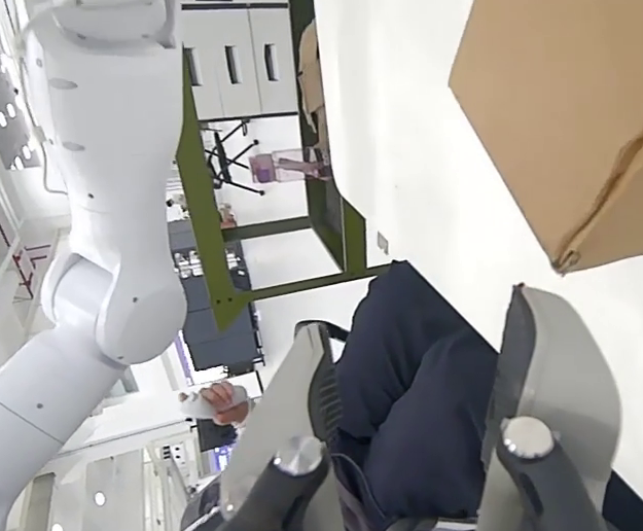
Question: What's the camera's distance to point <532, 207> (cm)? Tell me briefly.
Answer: About 14 cm.

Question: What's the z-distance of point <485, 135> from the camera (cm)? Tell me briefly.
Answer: I'd say 16 cm.

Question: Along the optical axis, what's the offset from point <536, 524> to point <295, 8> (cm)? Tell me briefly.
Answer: Roughly 104 cm.

